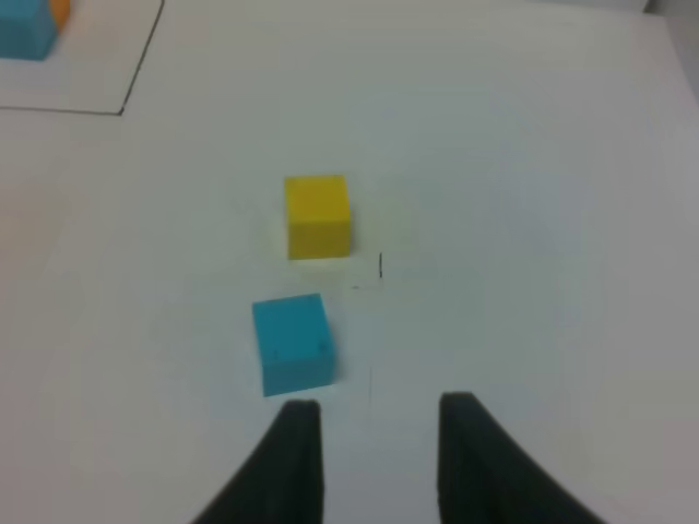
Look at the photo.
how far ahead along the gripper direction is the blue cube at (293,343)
22 centimeters
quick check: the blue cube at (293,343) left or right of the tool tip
Left
